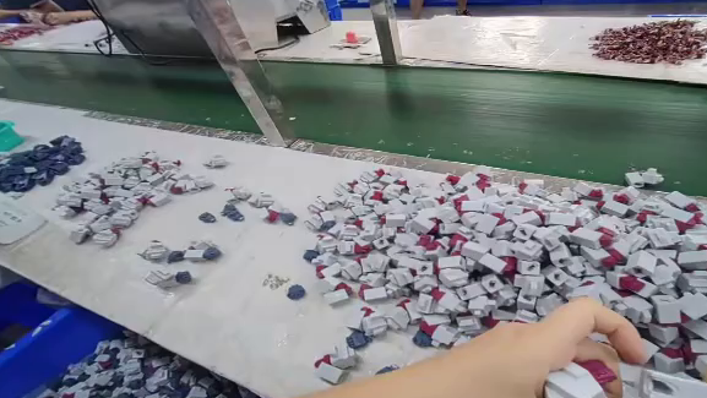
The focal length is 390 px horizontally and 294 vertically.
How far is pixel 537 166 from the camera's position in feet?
1.762

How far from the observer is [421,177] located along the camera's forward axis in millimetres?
541

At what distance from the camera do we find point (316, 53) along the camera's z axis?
1.114 metres

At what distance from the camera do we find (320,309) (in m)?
0.424

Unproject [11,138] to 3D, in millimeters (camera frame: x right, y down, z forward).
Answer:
(-761, -180, 969)

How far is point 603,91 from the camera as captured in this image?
672mm

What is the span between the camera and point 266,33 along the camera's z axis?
1192 millimetres

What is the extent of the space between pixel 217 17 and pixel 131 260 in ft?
1.455

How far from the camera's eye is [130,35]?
4.462ft

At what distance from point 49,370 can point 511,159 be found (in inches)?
33.79

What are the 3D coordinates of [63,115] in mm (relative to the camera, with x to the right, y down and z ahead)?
(-730, -282, 1082)

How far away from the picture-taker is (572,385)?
0.145 meters

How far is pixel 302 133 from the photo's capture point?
76.2 cm

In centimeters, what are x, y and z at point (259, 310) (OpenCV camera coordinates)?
(-10.2, 16.6, 44.5)
